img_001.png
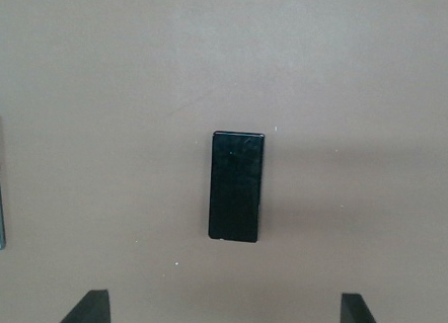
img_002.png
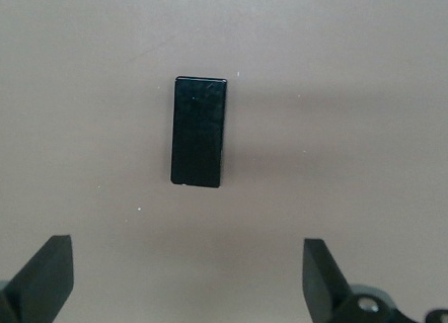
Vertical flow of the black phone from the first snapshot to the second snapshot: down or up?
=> up
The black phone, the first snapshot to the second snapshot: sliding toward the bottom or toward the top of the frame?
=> toward the top
